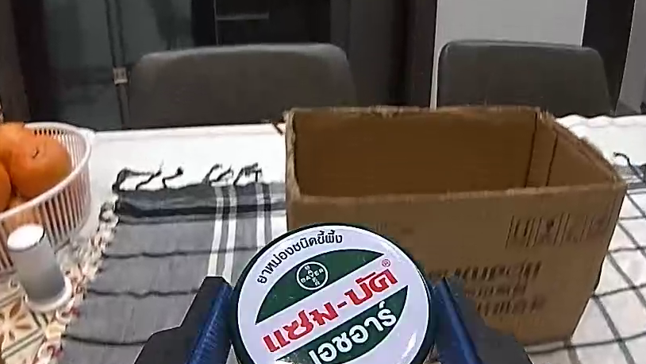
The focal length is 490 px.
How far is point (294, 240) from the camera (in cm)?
11.9
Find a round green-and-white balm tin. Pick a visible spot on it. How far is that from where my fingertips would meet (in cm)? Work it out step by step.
Where the fingertips would meet: at (331, 292), depth: about 13.1 cm
Round green-and-white balm tin: at (330, 311), depth: about 10.7 cm
Forward = object depth - fingertip depth = 10.7 - 13.1 = -2.4 cm
Right of the fingertips: about 0.0 cm
Down from the fingertips: about -0.2 cm
Straight-line distance = sqrt(forward^2 + right^2 + down^2) = sqrt((-2.4)^2 + 0.0^2 + (-0.2)^2) = 2.4 cm
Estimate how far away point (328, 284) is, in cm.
11.1
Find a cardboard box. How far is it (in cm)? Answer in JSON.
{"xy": [502, 199], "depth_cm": 28.2}
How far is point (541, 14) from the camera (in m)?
1.54
